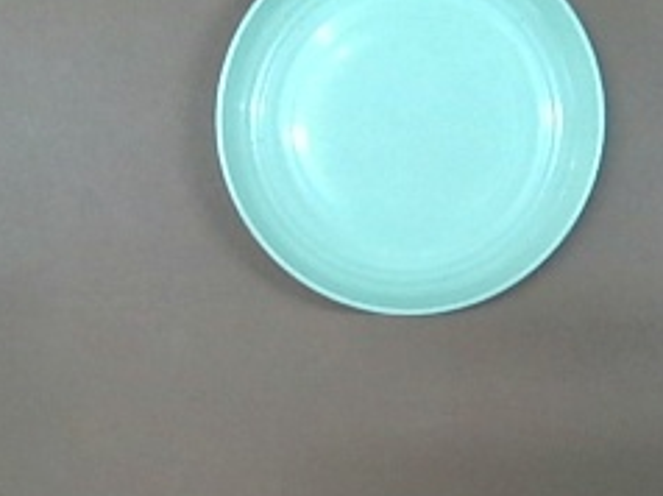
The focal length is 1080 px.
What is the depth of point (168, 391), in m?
0.59
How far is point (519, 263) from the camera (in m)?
0.56
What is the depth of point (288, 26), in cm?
55.9
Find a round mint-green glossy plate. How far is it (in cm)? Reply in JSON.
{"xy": [410, 110], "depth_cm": 57.0}
